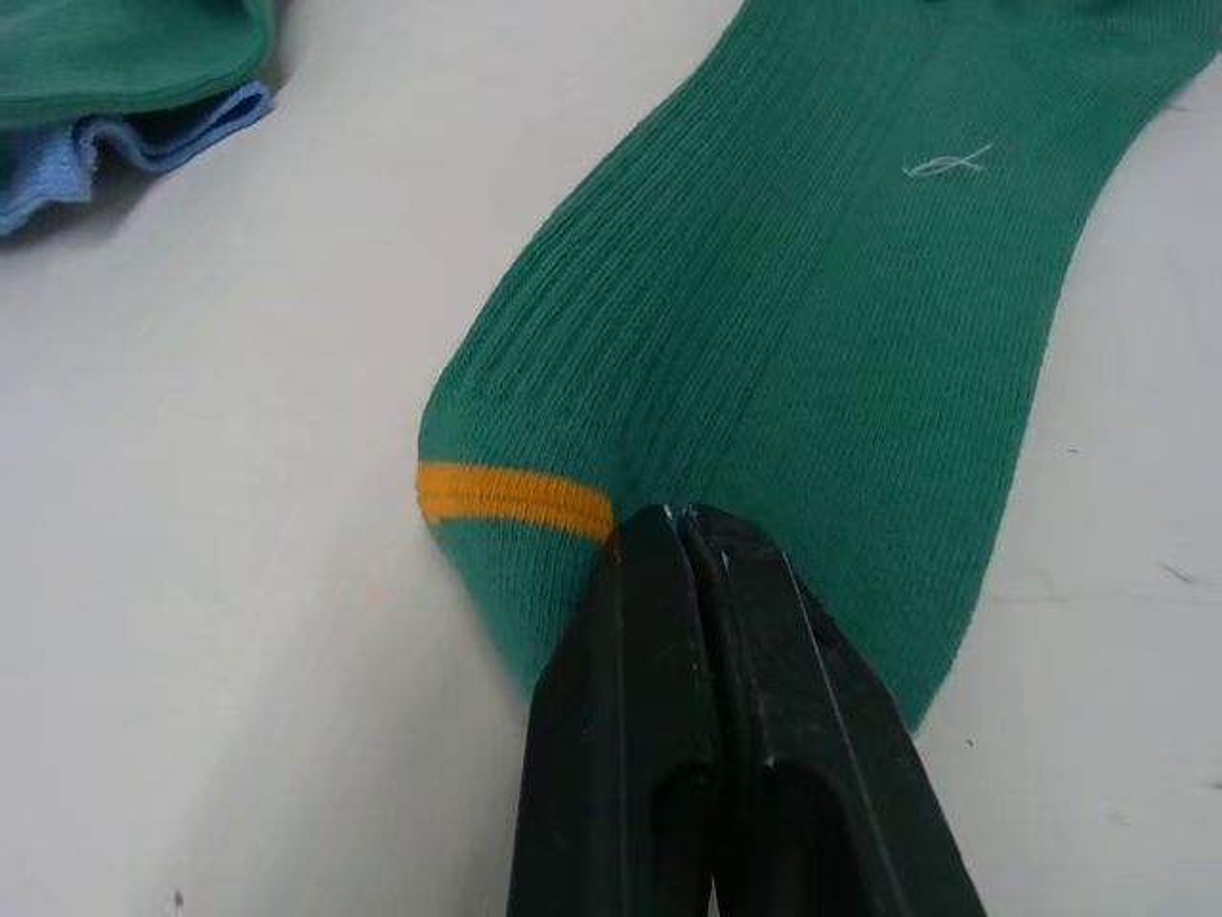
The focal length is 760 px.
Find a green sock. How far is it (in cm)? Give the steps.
Pixel: (778, 319)
Edges: (559, 209), (1027, 412)
Size in pixels = sqrt((1027 - 559)^2 + (412 - 209)^2) = 510 px
True size ≈ 7.6 cm
Distance = focal length * true size / size in pixels = 760 * 7.6 / 510 = 11.3 cm
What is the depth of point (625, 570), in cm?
7.7
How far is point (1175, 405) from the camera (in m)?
0.11
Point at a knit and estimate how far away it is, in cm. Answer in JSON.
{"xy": [79, 58], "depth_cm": 15.0}
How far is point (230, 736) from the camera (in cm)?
9.5
